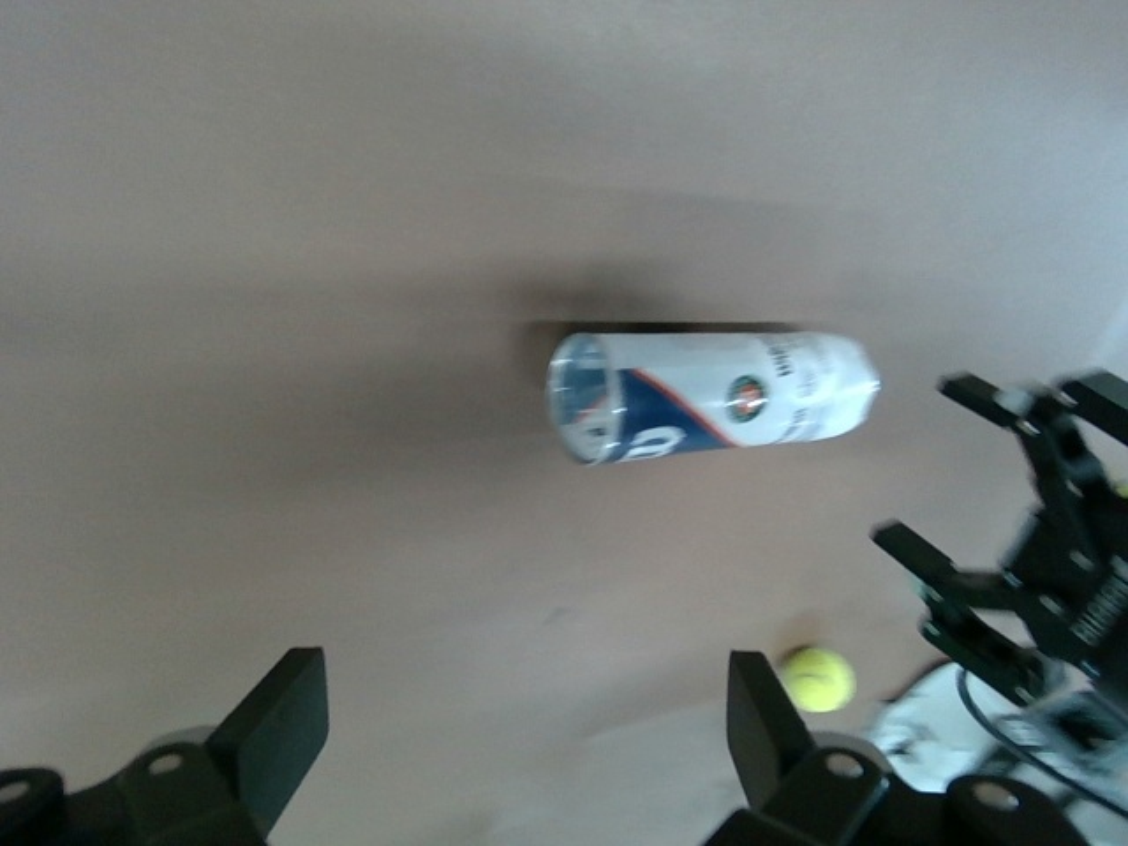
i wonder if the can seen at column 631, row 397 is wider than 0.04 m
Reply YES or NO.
YES
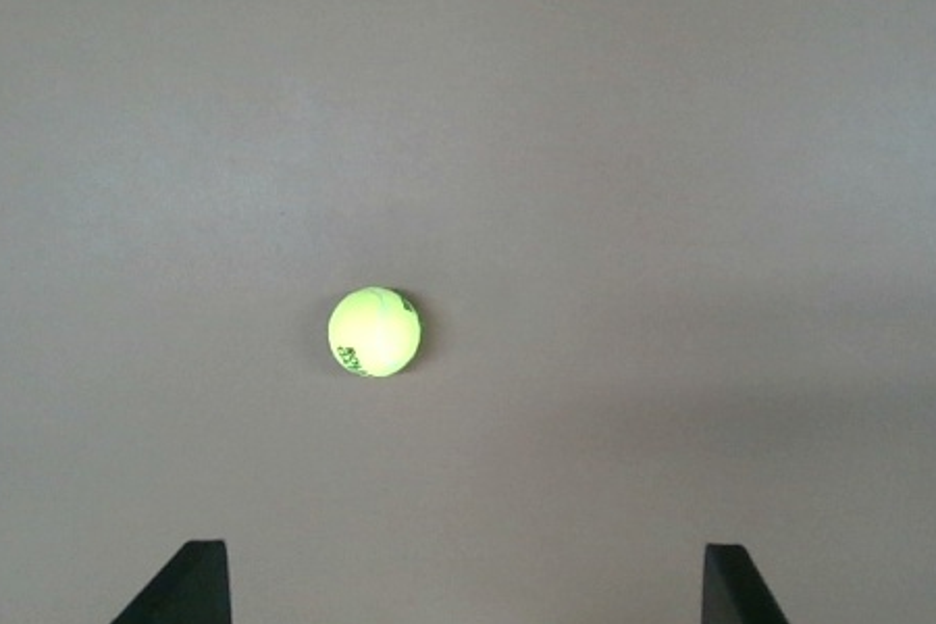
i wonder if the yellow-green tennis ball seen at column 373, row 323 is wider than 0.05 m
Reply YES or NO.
YES
